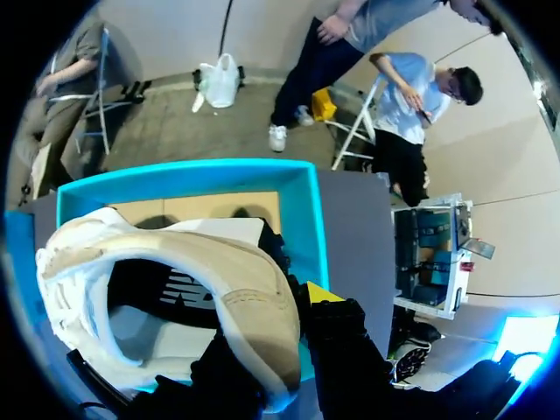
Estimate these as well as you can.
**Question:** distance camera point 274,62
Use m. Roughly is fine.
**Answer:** It's 1.06 metres away.

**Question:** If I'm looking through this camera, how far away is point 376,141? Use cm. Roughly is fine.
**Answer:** Maybe 97 centimetres.

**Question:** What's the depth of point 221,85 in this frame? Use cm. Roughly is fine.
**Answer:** About 93 centimetres.

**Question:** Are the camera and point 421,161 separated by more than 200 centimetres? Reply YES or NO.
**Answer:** NO.

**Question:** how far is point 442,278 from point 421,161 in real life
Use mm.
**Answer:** Roughly 793 millimetres.

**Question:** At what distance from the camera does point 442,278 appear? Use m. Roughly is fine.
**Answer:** I'd estimate 0.87 metres.

